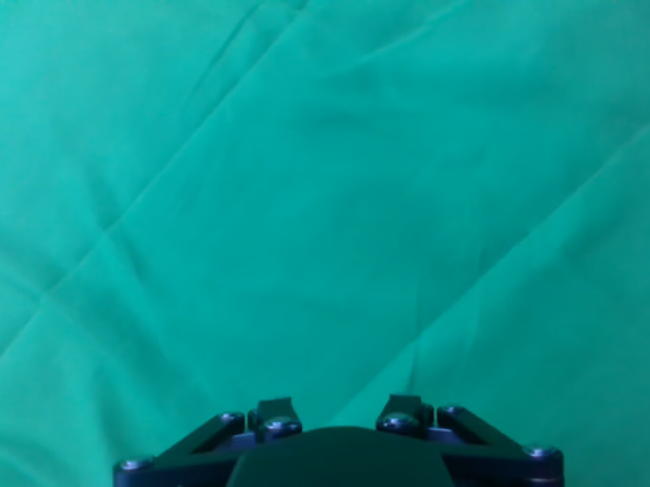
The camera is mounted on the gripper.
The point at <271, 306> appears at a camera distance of 14.5 in.
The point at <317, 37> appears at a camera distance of 13.4 in.
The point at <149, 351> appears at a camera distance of 15.3 in.
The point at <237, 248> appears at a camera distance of 14.5 in.
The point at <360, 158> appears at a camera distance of 13.6 in.
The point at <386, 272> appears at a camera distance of 13.9 in.
